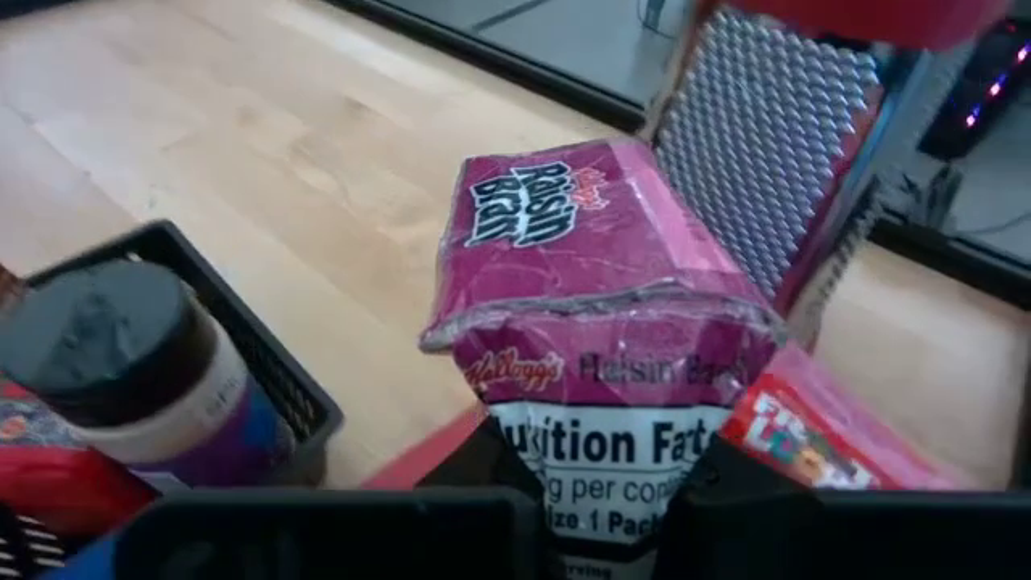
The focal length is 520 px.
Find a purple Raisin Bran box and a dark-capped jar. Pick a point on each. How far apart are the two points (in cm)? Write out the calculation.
Purple Raisin Bran box: at (596, 276), depth ≈ 7.3 cm
Dark-capped jar: at (120, 363), depth ≈ 13.5 cm
Difference in the image plane ≈ 11.7 cm
Depth difference = 13.5 - 7.3 = 6.2 cm
Straight-line distance = sqrt(difference in the image plane^2 + depth difference^2) = sqrt(11.7^2 + 6.2^2) = 13.2 cm
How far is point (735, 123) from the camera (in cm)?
15.6
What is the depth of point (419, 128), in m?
0.423
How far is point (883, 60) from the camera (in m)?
0.130
